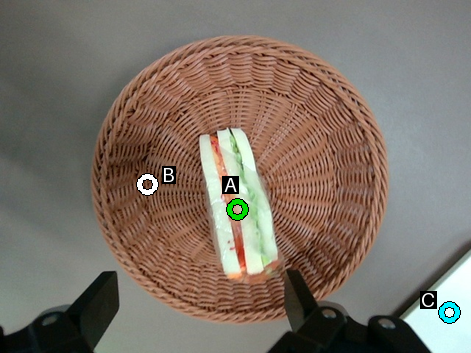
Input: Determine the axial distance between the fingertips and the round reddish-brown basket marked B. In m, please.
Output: 0.166 m
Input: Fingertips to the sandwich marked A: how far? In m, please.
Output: 0.079 m
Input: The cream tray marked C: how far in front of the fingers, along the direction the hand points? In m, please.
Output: 0.181 m
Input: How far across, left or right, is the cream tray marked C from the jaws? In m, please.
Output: right: 0.287 m
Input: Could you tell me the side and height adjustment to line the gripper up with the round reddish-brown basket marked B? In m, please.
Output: left: 0.089 m, up: 0.021 m
